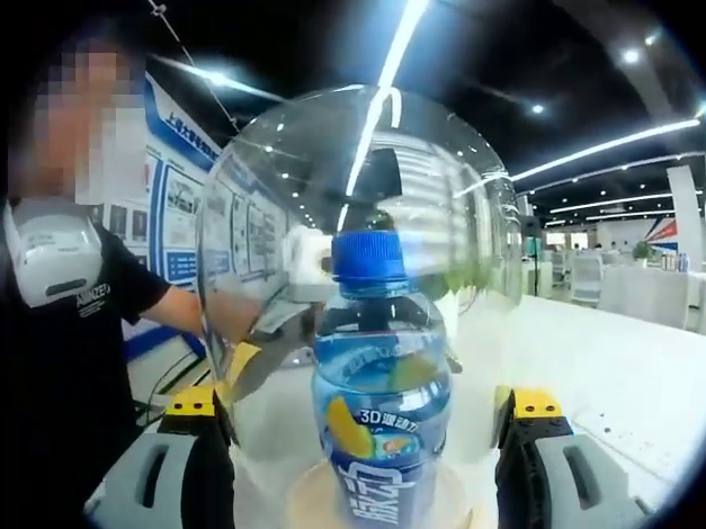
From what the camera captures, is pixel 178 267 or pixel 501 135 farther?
pixel 501 135

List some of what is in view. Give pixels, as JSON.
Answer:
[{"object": "cover", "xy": [445, 187]}, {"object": "bottle", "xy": [381, 401]}]

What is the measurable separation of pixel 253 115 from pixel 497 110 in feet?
10.167

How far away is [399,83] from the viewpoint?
6.668 feet

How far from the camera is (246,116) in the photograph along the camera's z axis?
244.6 centimetres

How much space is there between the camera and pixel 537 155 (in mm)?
2713

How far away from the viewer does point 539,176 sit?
10.643ft

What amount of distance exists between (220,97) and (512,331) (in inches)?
127.24

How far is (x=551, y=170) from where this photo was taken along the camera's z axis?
2.937m

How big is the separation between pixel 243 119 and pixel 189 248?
1844mm

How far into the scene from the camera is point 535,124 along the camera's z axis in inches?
81.14

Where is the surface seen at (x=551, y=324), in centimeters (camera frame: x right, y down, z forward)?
(58.7, 17.5, 50.9)

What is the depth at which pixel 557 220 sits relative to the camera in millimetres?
4050

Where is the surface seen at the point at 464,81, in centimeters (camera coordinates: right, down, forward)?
(116.6, -200.6, 179.5)

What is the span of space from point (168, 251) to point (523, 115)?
418.4 cm

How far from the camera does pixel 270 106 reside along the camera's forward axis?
7.699 ft

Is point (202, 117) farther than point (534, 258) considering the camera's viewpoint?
No

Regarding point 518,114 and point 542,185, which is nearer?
point 518,114
